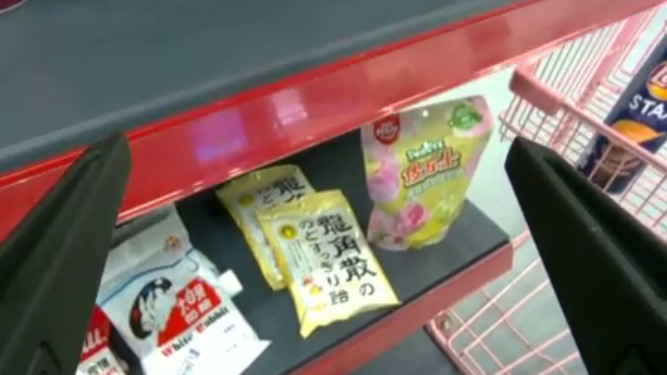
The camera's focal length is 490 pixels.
Need depth of point column 130, row 66 from the camera.
A) 6.9 inches B) 13.6 inches C) 9.7 inches
C
In this picture, how far from the camera is the blue chip can at column 652, row 106?
A) 42.6 inches B) 78.0 inches C) 23.2 inches
C
Which is the closer of the two, point column 263, row 188 or point column 17, row 311?
A) point column 263, row 188 B) point column 17, row 311
B
Now find how far point column 353, row 112 is from the blue chip can at column 652, row 106.
A) 8.5 inches B) 3.9 inches C) 18.6 inches
C
quick q: point column 510, row 308 farther from cam than point column 352, row 295?
A) Yes B) No
A
Please tell me whether point column 353, row 112 or point column 148, row 295 is farther from the camera.
A) point column 353, row 112 B) point column 148, row 295
B
